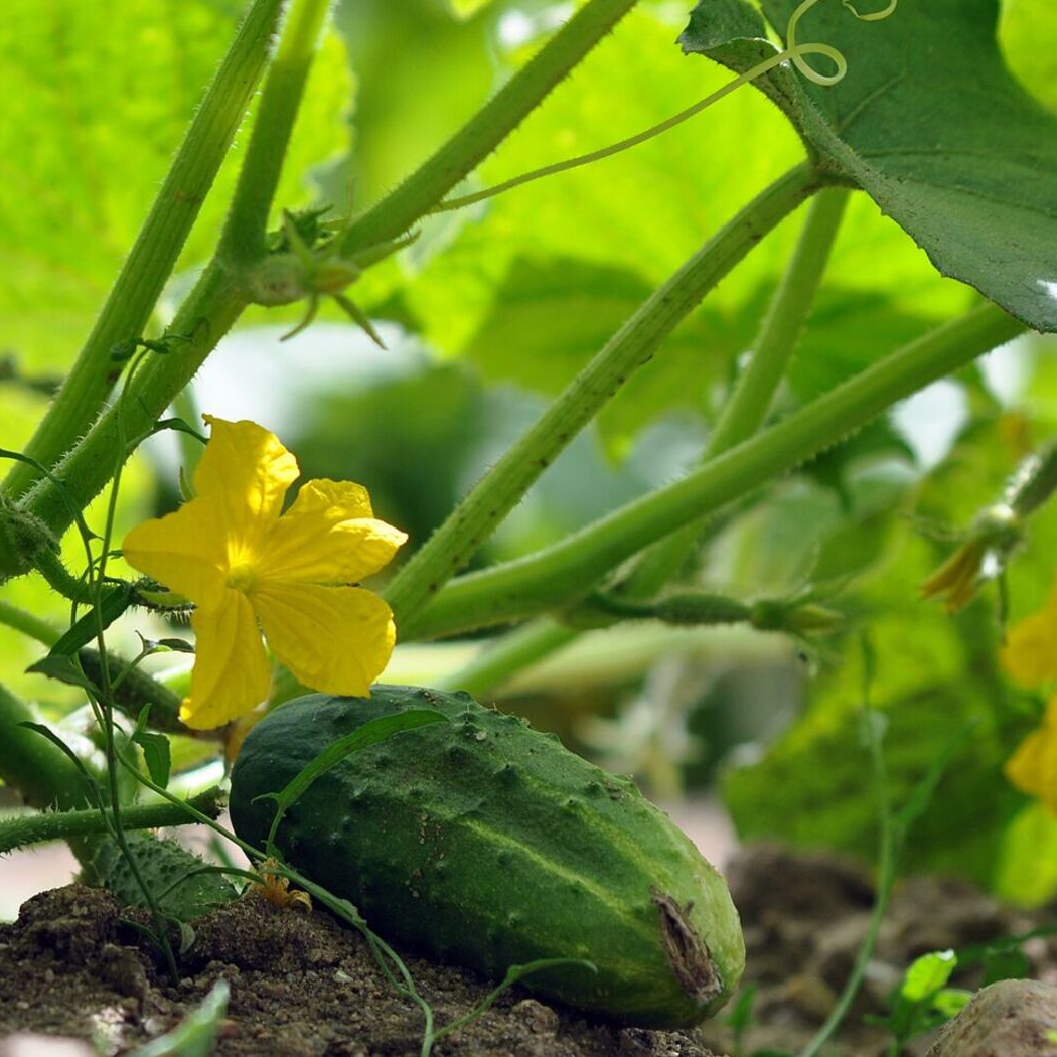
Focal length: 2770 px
(1) Tell me how wide the green stem at <706, 482> is. Give it in inches. Tell me briefly.
Solution: Around 0.3 inches, I'd say.
(2) How far does the green stem at <706, 482> lie from the point of view of this shot (inches)? Tell me briefly.
Solution: 19.5 inches.
